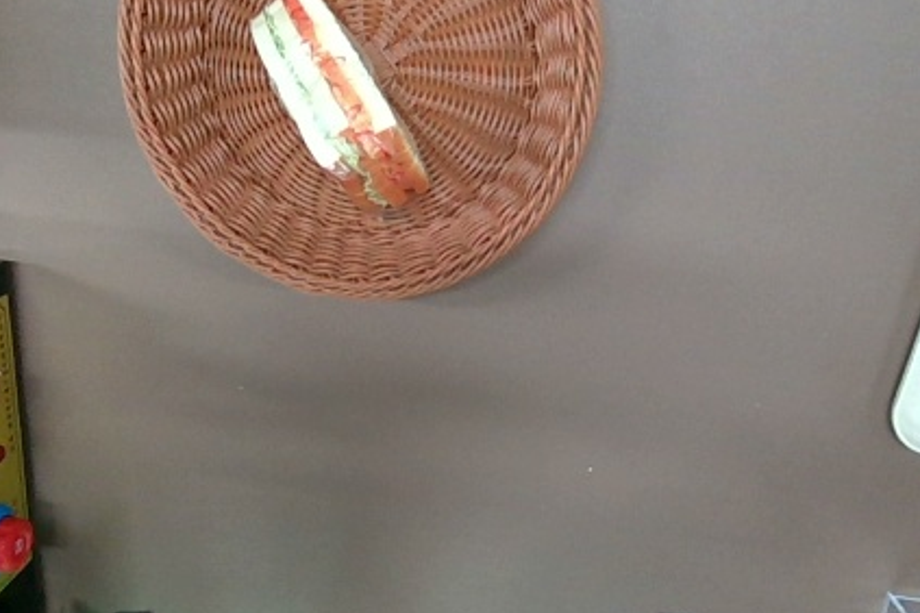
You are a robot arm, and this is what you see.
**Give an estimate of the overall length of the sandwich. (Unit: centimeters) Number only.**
14.6

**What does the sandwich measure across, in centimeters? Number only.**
4.8

